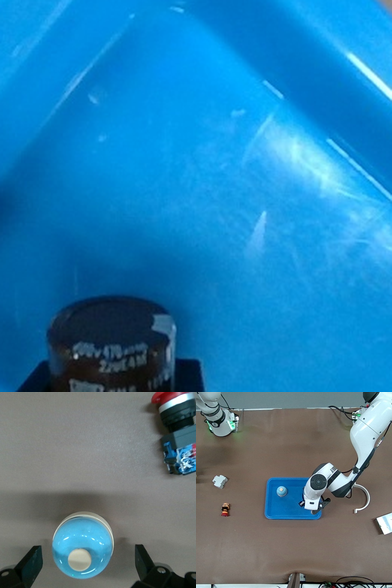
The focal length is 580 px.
Q: Can you tell how much farther the camera is from the tray floor seen at (296, 215) than from the dark brown electrolytic capacitor seen at (111, 391)?
A: ~3.3 centimeters
Q: Please compute the straight-line distance between the surface at (335, 120) and the tray floor seen at (296, 215).
A: ~2.8 centimeters
Q: Tell me the distance from the viewpoint to the surface at (118, 163).
A: ~14.8 centimeters
Q: depth from camera for the surface at (172, 105)
A: ~14.6 centimeters
